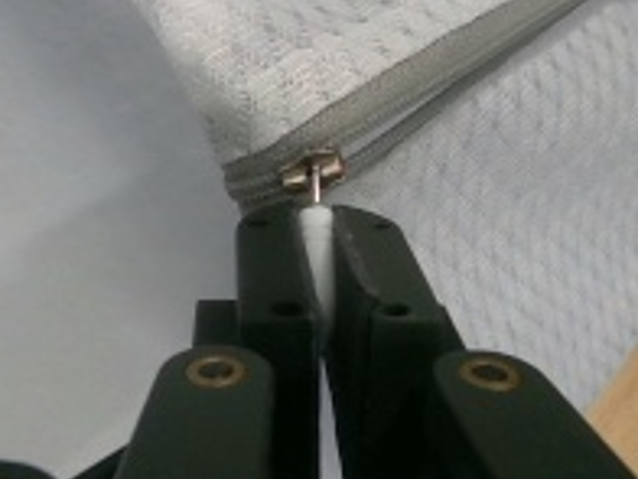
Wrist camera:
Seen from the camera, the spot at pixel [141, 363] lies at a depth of 12.6 centimeters.
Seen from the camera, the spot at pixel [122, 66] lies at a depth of 15.0 centimeters.
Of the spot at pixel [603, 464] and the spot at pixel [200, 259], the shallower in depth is the spot at pixel [603, 464].
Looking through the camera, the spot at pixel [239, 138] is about 11.8 centimeters away.
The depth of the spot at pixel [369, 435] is 8.4 centimeters.
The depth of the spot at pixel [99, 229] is 13.3 centimeters.
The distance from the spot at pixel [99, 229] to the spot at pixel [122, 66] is 3.9 centimeters.
